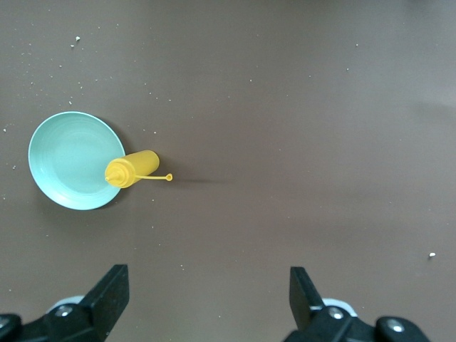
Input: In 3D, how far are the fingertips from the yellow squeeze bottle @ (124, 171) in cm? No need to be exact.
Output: about 30 cm
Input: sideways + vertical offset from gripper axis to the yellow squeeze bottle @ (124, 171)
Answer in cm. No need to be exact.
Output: 15 cm left, 3 cm up
